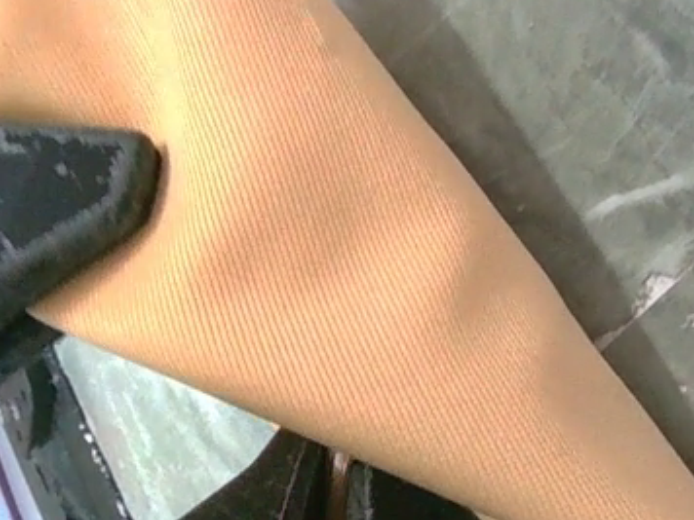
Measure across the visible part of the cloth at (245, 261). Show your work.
Actual span ≈ 4.6 cm
Edges: (125, 356), (424, 122)
Span in the image = √((424 - 125)² + (356 - 122)²) = 380 px
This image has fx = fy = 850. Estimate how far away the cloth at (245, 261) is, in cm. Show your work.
Depth = focal length · actual span / span in the image = 850 · 4.6 / 380 = 10.3 cm
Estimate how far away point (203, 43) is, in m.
0.097
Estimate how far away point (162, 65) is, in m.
0.097
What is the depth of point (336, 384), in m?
0.094
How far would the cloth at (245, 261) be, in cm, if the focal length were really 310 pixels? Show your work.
Depth = focal length · actual span / span in the image = 310 · 4.6 / 380 = 3.8 cm
